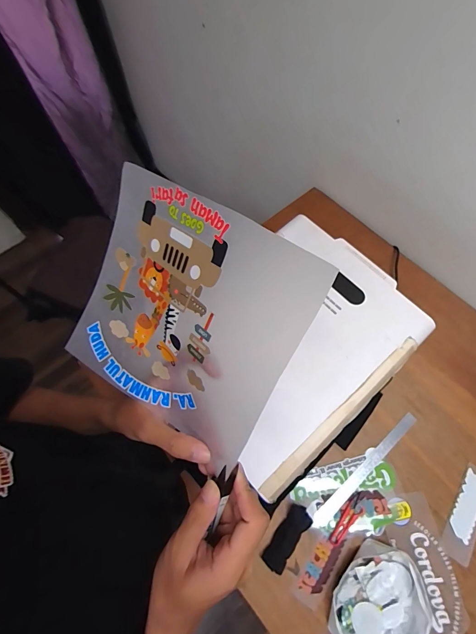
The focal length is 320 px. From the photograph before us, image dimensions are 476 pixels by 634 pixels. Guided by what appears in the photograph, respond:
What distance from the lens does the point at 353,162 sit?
81.8cm

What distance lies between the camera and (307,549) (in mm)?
671

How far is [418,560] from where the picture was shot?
0.666 m

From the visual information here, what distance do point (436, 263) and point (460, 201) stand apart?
0.201m

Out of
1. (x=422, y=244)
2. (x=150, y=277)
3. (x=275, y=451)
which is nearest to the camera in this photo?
(x=150, y=277)

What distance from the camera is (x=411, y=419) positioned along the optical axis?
772 mm

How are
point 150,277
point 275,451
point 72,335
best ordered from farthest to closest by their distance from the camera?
point 275,451 > point 72,335 > point 150,277

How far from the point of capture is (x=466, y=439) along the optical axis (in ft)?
2.490

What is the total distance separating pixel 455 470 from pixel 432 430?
91 millimetres

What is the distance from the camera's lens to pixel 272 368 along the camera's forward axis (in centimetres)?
21.5

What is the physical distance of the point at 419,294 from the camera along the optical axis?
2.932 ft

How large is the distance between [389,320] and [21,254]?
6.115 feet

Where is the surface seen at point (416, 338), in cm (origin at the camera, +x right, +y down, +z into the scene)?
(37.6, 4.6, 67.1)

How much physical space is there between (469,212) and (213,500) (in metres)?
0.857

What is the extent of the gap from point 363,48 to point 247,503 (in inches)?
26.25

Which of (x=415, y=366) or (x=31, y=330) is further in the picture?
(x=31, y=330)

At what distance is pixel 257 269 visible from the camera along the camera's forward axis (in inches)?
8.67

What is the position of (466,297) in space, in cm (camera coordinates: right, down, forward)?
(64.5, -5.4, 90.1)

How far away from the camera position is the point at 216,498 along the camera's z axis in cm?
24.1

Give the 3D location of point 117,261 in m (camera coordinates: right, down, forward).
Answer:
(-0.115, -0.053, 0.304)

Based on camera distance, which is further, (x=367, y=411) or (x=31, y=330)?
(x=31, y=330)

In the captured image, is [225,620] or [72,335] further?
[225,620]

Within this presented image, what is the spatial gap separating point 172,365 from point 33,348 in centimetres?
162.2
